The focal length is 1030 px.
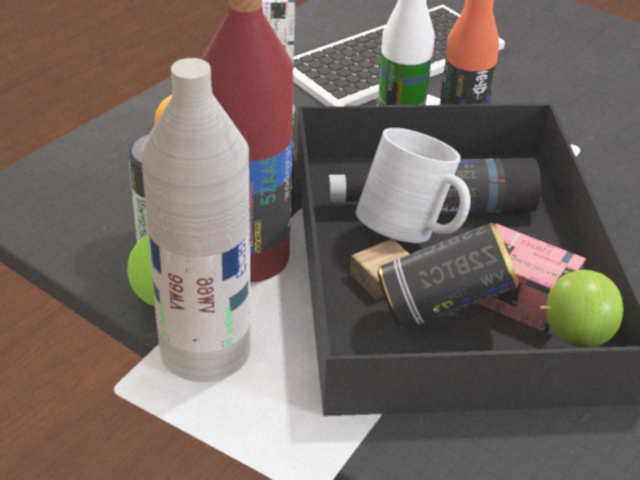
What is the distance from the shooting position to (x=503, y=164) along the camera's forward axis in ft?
3.743

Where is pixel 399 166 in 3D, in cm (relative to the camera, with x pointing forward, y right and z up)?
(103.5, 8.0, 7.4)

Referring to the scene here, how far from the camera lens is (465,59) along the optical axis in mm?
1184

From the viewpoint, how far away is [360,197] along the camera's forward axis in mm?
1138

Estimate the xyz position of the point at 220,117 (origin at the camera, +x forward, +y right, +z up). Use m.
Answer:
(0.819, -0.079, 0.097)

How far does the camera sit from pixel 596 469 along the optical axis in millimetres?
905

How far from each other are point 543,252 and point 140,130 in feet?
1.745

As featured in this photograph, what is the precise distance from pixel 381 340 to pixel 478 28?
39.0cm

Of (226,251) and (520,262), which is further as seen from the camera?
(520,262)

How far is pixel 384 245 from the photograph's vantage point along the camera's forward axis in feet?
3.532

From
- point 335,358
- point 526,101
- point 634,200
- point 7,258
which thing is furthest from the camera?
point 526,101

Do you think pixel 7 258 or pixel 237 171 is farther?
pixel 7 258

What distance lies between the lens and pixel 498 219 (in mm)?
1162

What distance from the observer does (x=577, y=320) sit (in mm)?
925

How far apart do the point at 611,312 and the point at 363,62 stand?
593mm

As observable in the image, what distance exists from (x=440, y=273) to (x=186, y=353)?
0.246 m

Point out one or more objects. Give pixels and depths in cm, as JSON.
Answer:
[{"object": "mug", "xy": [411, 187], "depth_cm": 103.8}]

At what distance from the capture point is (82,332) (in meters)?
2.291
